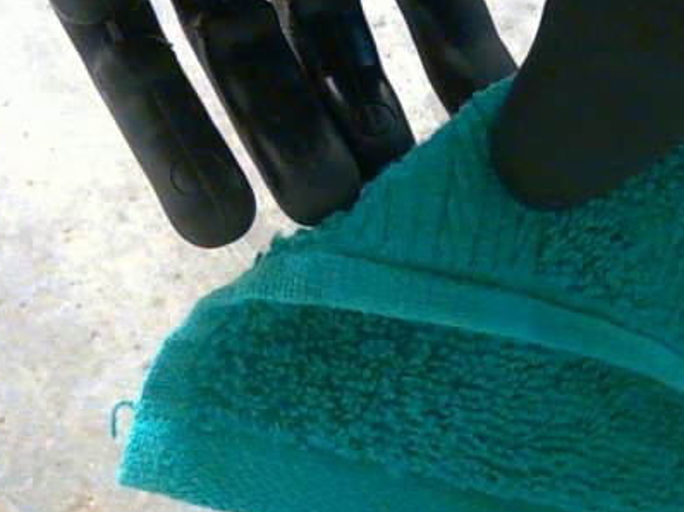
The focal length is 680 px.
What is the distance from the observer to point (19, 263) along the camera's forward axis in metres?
0.68

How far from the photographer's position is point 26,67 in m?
0.74

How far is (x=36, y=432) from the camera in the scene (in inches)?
25.14

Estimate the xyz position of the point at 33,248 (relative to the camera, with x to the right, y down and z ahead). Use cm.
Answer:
(-30.1, -0.9, 68.4)

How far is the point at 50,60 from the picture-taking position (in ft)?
2.44

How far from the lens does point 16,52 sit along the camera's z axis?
0.74m

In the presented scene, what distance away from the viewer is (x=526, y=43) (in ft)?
2.75

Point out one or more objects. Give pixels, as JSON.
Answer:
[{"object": "towel", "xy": [562, 390]}]

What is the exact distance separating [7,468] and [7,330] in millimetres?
124

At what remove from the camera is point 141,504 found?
2.076ft

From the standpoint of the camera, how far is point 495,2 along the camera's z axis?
2.782 feet

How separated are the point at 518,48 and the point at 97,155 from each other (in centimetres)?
51.7

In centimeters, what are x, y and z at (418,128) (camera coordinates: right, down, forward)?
(9.0, -15.1, 78.1)
